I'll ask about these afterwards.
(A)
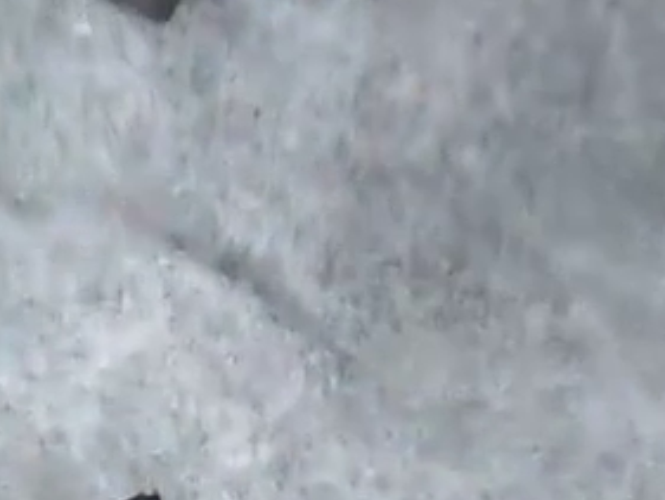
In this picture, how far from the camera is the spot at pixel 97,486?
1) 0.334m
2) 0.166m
2
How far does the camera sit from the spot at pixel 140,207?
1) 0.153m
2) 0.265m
1
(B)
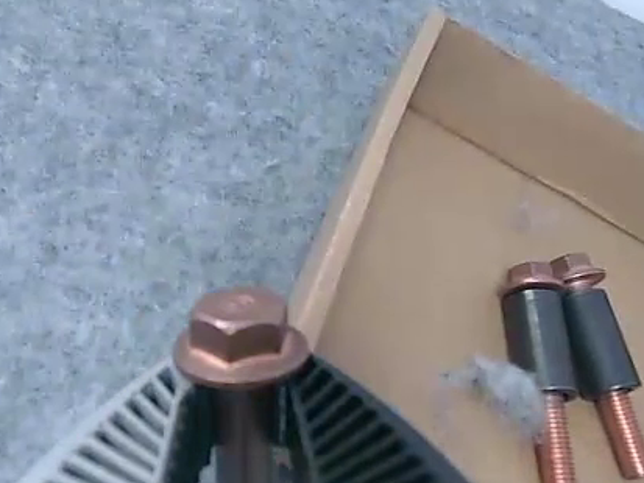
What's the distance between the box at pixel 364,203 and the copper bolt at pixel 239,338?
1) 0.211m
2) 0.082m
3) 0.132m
2
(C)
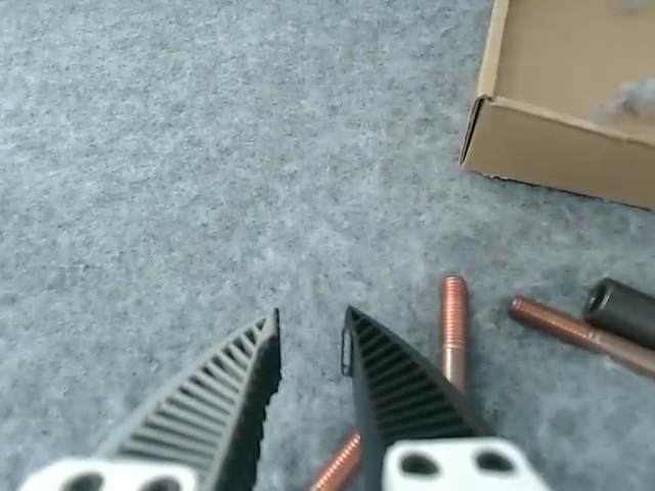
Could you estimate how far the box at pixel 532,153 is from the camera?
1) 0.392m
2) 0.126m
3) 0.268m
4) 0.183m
4
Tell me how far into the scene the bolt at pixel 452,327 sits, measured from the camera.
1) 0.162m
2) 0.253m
1
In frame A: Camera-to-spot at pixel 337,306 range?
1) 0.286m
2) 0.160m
2
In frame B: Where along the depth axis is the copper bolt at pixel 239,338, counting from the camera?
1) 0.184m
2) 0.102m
2
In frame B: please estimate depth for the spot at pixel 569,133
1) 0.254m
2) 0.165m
1
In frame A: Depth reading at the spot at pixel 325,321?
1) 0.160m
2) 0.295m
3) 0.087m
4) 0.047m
1
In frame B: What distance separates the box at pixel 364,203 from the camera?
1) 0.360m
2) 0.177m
2
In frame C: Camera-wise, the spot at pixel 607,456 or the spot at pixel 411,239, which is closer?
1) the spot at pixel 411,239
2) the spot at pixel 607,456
2
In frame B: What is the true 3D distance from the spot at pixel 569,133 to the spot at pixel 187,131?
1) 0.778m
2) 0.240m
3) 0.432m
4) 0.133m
4
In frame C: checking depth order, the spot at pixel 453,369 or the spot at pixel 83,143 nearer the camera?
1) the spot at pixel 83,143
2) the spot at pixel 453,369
2
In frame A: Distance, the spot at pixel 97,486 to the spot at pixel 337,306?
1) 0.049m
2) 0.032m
1
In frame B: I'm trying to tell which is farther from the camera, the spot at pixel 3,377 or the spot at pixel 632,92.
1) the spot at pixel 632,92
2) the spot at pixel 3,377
1
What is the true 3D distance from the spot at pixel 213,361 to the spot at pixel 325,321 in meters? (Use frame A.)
0.018m
